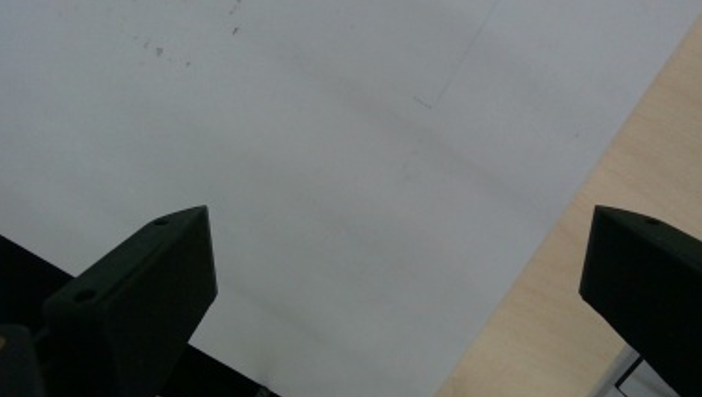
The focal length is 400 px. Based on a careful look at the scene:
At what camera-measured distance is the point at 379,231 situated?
12.74 inches

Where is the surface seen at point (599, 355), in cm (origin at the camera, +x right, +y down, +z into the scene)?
(22.4, 14.2, 35.5)

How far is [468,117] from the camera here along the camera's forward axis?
30.9cm

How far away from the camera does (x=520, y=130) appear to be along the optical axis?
309mm

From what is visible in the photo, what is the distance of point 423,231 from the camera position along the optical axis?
322mm

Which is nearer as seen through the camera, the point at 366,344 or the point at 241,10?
the point at 241,10

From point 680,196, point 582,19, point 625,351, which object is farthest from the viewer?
point 625,351

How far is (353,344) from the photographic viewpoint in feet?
1.10

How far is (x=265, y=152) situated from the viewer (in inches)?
12.52

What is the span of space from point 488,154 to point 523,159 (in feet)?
0.09

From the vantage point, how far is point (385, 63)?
0.30 m

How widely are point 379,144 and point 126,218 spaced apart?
21.4cm

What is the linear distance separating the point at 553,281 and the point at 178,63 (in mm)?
359

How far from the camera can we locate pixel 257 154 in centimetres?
31.8

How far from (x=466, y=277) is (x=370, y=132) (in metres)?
0.14

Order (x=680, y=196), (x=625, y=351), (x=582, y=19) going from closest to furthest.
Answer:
(x=582, y=19)
(x=680, y=196)
(x=625, y=351)

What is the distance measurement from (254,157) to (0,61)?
0.21m

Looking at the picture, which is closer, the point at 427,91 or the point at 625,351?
the point at 427,91

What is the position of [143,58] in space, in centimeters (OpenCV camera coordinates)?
(-16.0, -10.8, 31.1)

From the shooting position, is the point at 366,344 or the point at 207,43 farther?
the point at 366,344

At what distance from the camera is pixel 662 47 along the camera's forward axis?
0.30 meters

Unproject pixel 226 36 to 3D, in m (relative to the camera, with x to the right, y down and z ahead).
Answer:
(-0.094, -0.124, 0.305)

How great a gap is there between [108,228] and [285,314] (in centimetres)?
16.2
